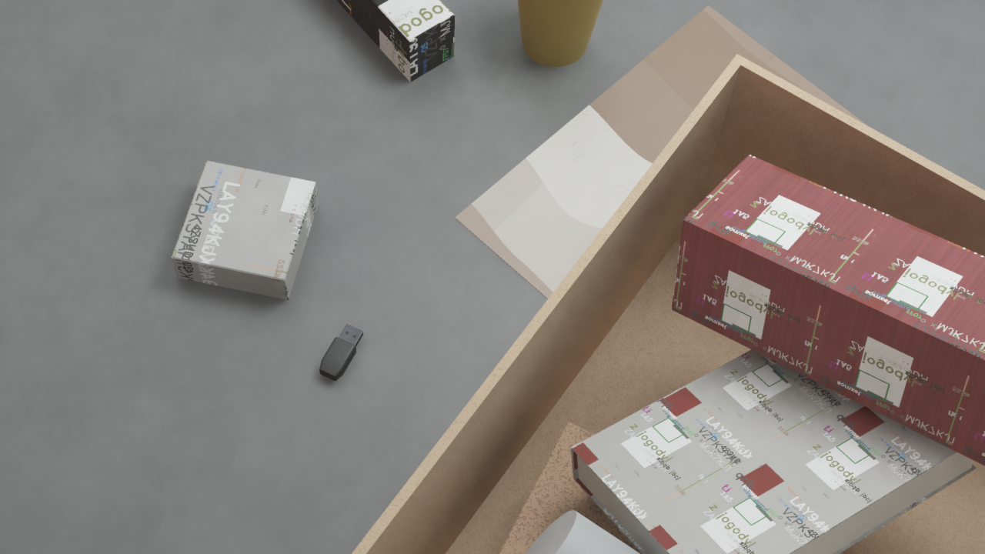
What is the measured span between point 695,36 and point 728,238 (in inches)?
13.08

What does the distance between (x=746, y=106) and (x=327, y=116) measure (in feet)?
0.999

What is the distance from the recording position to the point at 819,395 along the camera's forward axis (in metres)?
0.790

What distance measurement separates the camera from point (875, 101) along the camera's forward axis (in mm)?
1042

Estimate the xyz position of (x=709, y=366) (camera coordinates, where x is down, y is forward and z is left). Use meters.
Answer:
(0.057, 0.933, -0.137)

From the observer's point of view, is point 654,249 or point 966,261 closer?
point 966,261

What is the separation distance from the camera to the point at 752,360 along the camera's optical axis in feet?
2.670

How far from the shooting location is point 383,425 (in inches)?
35.78

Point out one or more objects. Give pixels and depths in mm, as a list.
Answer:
- plug [340, 353]: 920 mm
- box [245, 230]: 940 mm

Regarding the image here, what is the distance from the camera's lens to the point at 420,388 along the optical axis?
922 mm

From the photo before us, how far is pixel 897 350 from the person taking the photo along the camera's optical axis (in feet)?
2.420

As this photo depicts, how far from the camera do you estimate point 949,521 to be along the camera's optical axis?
0.889 metres

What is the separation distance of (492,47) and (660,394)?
291 mm

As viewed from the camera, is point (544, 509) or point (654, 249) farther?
point (654, 249)

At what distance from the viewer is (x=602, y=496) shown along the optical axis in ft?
2.544

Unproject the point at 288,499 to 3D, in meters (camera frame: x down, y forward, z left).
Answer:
(0.134, 0.883, 0.122)

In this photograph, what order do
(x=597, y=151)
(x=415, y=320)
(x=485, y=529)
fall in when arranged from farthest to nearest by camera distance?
(x=597, y=151), (x=415, y=320), (x=485, y=529)

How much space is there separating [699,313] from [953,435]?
149mm
